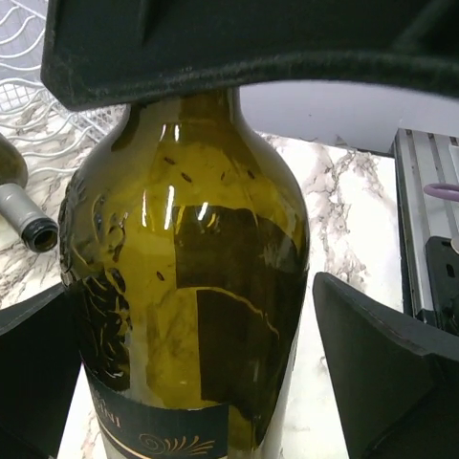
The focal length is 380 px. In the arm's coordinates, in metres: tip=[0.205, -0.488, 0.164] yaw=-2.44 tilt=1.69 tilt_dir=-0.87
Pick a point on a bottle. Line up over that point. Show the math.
Bottle: at (185, 244)
Spot straight below the gripper: (201, 421)
Error right in the picture ≈ -0.004 m
Error up in the picture ≈ -0.037 m (measured in the arm's xy plane; from this camera angle, the point appears above the landing spot)
Picture right, in the arm's axes = (cos(yaw), sin(yaw)) = (cos(-2.44), sin(-2.44)) = (-0.764, -0.645)
Picture up, in the arm's axes = (-sin(yaw), cos(yaw)) = (0.645, -0.764)
Move = error right · picture right + error up · picture up = -0.004 · (-0.764, -0.645) + (-0.037) · (0.645, -0.764) = (-0.021, 0.031) m
Goal = tip + move = (0.205, -0.488) + (-0.021, 0.031) = (0.184, -0.457) m
Length of the move = √((-0.021)² + 0.031²) = 0.037 m
Lined up before the move (within 0.02 m)? 0.037 ≥ 0.02, so no
